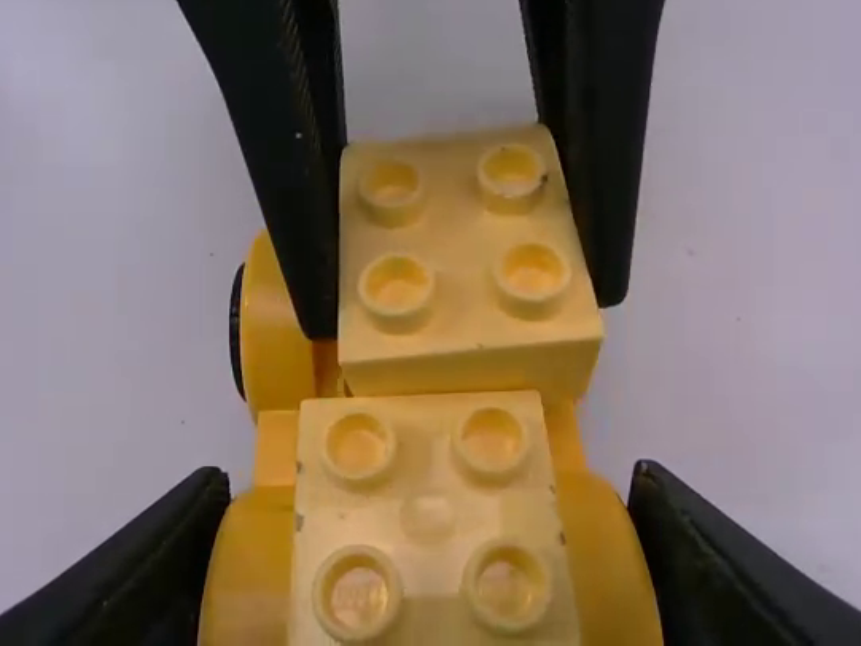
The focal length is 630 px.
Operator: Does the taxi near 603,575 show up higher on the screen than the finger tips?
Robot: No.
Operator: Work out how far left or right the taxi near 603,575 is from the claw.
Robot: Right: 2 cm.
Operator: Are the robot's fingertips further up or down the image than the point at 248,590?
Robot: Up.
